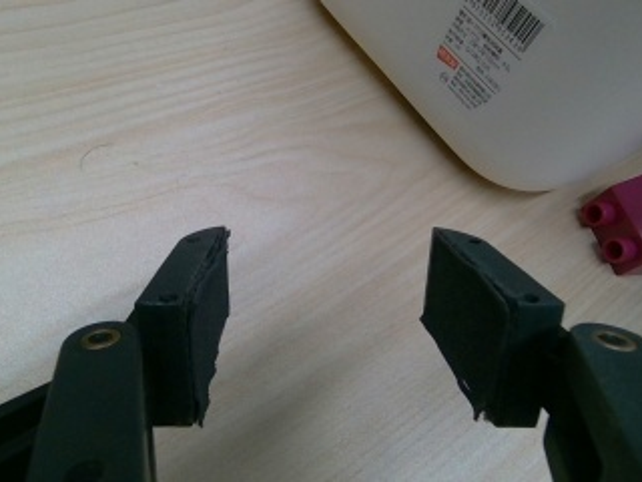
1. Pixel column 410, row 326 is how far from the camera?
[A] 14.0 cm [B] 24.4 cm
[A]
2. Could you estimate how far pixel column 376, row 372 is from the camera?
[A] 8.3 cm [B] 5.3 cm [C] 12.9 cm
[C]
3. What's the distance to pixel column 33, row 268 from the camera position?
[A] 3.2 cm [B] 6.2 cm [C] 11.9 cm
[C]
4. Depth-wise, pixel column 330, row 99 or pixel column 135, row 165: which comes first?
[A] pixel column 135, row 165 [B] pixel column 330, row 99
[A]
